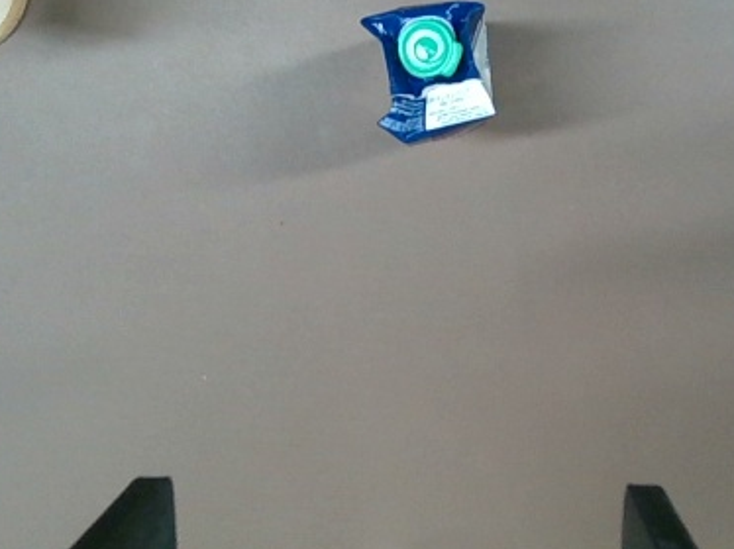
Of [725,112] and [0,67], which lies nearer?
[725,112]

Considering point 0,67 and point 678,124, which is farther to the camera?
point 0,67

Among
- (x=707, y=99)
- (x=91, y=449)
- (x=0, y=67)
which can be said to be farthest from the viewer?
(x=91, y=449)

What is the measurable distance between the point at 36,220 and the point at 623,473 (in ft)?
1.80

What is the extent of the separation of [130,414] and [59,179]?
0.696ft

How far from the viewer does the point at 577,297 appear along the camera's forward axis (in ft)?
2.05

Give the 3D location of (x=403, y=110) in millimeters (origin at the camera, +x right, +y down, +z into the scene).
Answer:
(21, -91, 417)

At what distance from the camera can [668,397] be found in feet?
2.09

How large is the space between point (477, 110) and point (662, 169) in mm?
255

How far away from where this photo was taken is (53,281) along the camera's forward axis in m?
0.68

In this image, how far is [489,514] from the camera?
685 mm

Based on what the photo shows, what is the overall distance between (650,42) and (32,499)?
0.67m

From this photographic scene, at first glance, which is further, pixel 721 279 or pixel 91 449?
pixel 91 449

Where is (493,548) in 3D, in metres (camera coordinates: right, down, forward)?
(0.116, 0.248, 0.693)

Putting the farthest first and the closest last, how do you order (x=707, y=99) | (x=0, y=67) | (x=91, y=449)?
(x=91, y=449), (x=0, y=67), (x=707, y=99)

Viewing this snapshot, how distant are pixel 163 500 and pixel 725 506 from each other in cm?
63.4

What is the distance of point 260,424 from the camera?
0.69 meters

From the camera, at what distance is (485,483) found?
67.7 centimetres

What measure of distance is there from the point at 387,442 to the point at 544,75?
0.34 m

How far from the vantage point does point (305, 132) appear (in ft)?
2.02

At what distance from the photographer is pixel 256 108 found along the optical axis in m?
0.62

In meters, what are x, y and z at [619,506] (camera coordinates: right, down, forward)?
(0.226, 0.208, 0.669)

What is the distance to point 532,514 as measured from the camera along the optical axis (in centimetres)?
68.0
